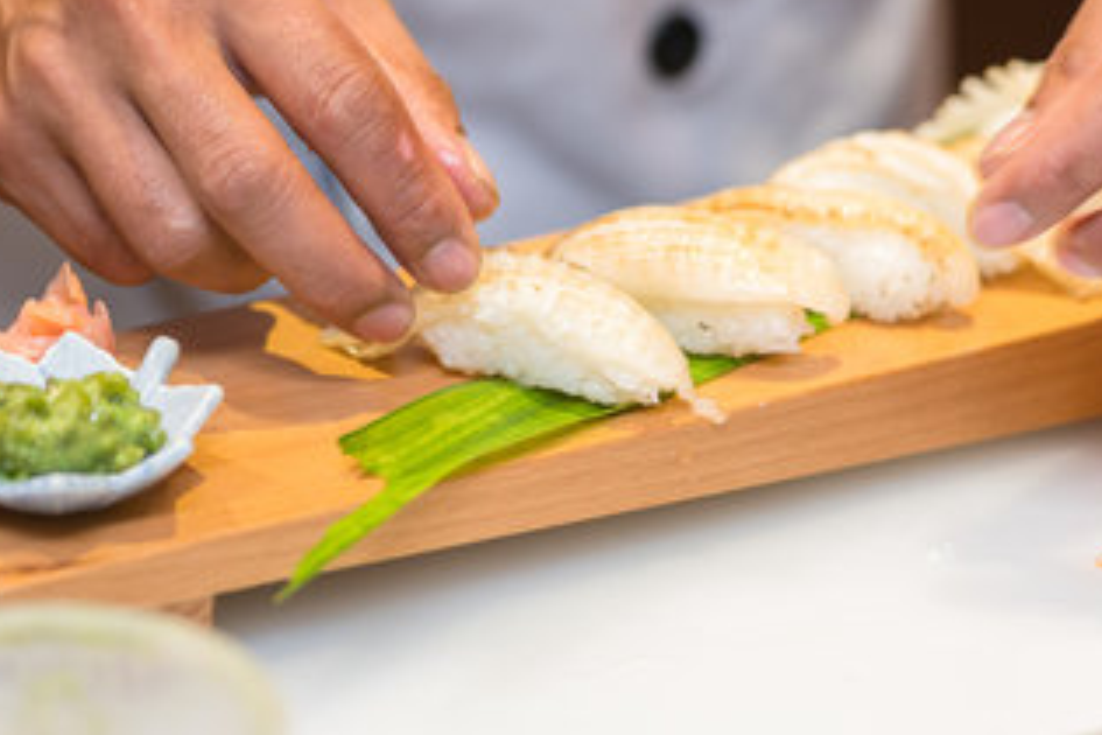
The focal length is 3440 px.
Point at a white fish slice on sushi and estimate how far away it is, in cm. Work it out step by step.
Location: (551, 334)
Opposite edges: (330, 330), (722, 411)
Size in pixels = sqrt((722 - 330)^2 + (411 - 330)^2) = 400 px
Actual size: about 8.9 cm
Distance = focal length * actual size / size in pixels = 3440 * 8.9 / 400 = 76.5 cm
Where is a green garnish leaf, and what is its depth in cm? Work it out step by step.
Location: (456, 446)
Opposite edges: (274, 600), (743, 358)
Size in pixels = sqrt((743 - 274)^2 + (600 - 358)^2) = 528 px
Actual size: about 11.4 cm
Distance = focal length * actual size / size in pixels = 3440 * 11.4 / 528 = 74.3 cm
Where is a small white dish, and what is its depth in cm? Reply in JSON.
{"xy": [61, 362], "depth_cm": 73.8}
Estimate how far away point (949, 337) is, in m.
0.811
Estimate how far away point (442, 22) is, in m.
0.903
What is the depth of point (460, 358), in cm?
78.4
